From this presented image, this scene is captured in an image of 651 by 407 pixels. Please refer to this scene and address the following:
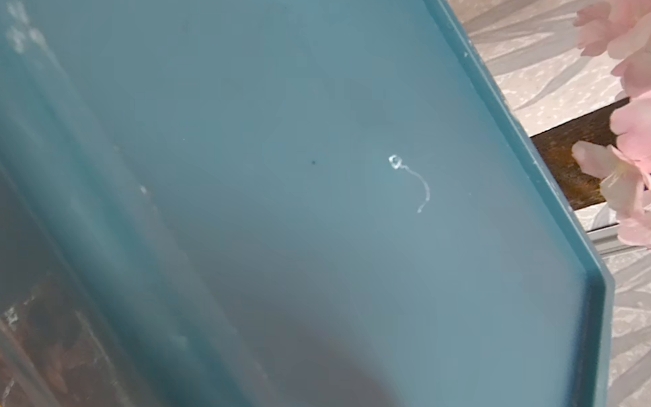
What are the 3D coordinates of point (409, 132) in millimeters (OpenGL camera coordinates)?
(24, 21, -161)

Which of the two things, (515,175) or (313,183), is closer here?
(313,183)

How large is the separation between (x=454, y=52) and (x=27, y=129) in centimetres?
19.1

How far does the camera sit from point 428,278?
0.140 m

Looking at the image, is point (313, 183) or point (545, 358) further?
point (545, 358)

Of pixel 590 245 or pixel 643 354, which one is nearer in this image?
pixel 590 245

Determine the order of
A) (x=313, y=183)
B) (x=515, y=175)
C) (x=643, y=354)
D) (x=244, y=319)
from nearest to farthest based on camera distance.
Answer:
(x=244, y=319), (x=313, y=183), (x=515, y=175), (x=643, y=354)

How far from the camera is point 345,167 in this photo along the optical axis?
0.126 metres

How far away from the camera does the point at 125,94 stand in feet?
0.253

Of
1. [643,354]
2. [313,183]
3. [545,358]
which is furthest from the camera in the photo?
[643,354]

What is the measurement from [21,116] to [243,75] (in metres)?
0.057

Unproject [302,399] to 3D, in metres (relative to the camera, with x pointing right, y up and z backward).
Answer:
(-0.005, -0.035, -0.088)

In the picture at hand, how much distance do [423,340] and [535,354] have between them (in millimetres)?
65

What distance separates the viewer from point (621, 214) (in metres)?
0.274

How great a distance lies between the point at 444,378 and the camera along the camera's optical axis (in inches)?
5.08

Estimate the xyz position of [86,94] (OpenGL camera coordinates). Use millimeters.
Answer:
(-41, 18, -71)

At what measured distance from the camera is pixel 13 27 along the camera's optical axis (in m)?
0.058

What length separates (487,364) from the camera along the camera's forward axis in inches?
5.85

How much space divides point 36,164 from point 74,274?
16 millimetres

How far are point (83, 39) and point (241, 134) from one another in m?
0.037

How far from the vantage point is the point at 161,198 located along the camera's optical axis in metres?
0.076

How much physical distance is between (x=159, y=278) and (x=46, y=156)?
0.076 feet

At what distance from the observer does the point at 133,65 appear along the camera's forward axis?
0.265ft
